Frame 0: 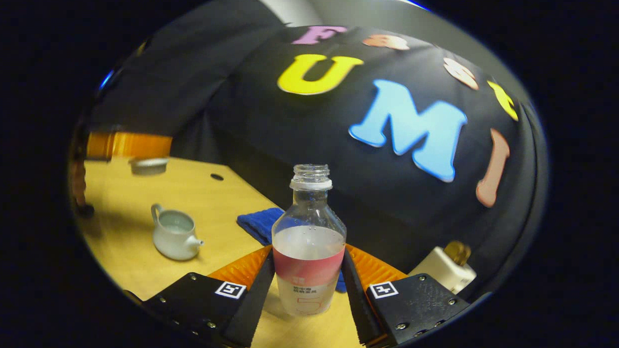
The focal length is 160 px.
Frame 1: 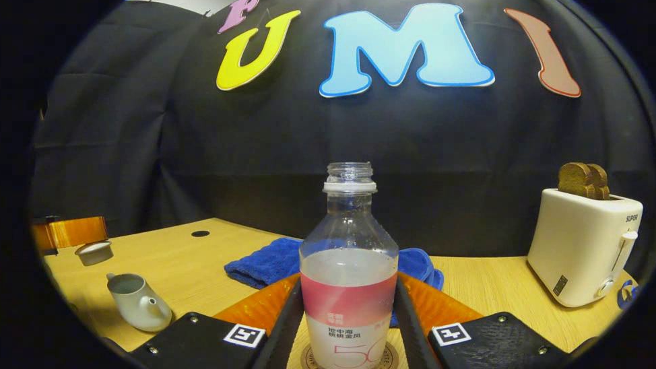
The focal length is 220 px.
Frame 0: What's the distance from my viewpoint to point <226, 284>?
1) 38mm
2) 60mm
2)
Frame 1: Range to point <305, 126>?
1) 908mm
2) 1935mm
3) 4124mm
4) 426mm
4)
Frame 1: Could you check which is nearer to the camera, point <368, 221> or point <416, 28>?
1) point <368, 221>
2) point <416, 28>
1)
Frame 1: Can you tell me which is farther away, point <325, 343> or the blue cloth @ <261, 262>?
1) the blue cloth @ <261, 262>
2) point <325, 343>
1)
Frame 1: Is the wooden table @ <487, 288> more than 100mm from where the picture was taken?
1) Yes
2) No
1)
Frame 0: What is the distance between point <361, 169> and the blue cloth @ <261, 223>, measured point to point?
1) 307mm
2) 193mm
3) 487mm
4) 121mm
1)
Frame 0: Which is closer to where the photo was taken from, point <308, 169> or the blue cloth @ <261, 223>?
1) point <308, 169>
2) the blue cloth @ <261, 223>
1)
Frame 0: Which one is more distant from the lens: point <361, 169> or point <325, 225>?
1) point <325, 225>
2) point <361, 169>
2)
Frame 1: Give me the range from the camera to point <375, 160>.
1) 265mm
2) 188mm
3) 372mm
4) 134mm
3)
